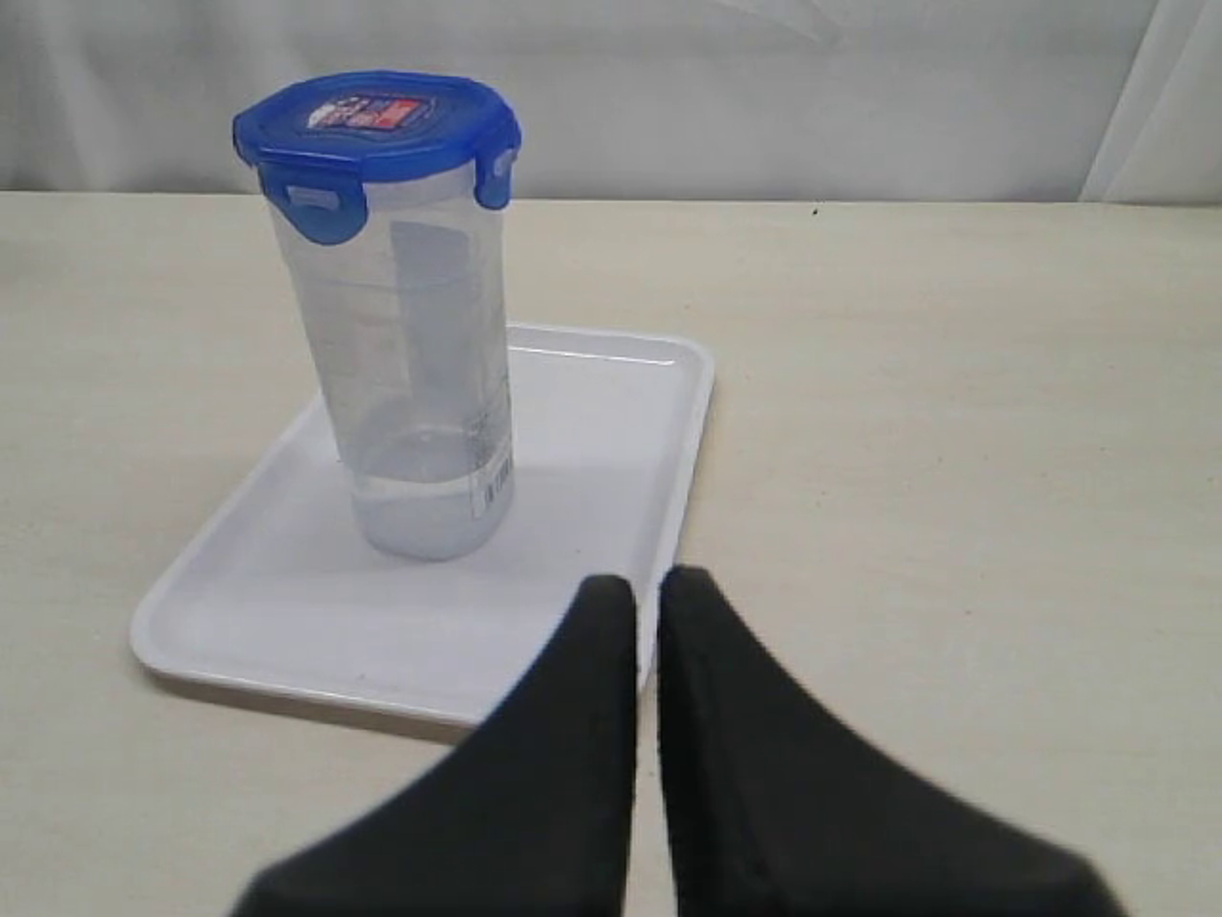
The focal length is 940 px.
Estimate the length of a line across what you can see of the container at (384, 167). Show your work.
Physical span ≈ 18.2 cm
Opposite edges: (356, 73), (500, 518)
Apparent span = √((500 - 356)² + (518 - 73)²) = 468 px
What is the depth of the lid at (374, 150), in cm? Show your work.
Physical span ≈ 8.1 cm
Opposite edges: (260, 175), (516, 120)
Apparent span = √((516 - 260)² + (175 - 120)²) = 262 px
Distance from the camera = focal length × physical span / apparent span = 940 × 8.1 / 262 = 29.1 cm
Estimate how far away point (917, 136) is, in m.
0.677
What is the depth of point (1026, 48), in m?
0.635
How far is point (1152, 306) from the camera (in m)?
0.571
